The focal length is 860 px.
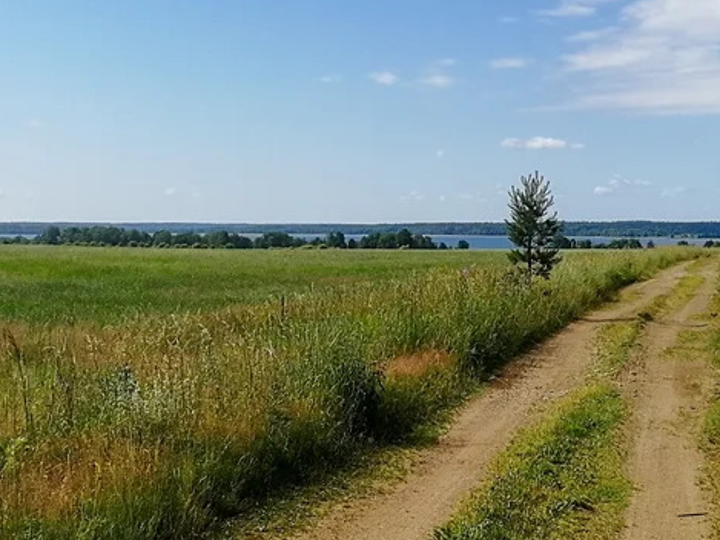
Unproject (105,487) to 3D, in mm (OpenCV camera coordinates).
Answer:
(-2076, 1764, 7242)

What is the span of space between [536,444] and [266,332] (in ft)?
16.5

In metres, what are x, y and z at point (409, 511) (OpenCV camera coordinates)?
(0.46, 2.21, 8.08)

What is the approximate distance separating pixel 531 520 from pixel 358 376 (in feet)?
12.2

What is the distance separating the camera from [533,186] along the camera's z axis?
2822 cm

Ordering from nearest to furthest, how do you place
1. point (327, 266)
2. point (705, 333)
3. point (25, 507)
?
point (25, 507), point (705, 333), point (327, 266)

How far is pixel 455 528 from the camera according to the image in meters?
7.37

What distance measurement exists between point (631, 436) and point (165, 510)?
20.0ft

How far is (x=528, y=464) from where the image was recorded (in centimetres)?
932

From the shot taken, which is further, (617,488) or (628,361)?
(628,361)

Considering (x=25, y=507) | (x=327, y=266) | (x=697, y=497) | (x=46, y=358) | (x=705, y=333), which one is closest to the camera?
(x=25, y=507)

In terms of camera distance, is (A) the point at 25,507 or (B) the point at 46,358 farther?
(B) the point at 46,358

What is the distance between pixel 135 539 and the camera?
6.80 m

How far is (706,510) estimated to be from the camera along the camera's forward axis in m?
7.95

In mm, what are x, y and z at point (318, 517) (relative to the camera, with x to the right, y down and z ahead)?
(-367, 2229, 7971)

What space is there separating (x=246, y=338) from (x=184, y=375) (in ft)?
9.84

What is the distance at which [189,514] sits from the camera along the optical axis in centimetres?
734

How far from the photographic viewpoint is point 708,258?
73.7 m

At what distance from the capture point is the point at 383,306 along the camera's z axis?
17933 mm

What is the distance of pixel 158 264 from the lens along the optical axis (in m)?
64.8

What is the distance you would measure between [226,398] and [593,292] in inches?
833

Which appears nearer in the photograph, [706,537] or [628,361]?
[706,537]

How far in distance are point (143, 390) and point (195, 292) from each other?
3104cm
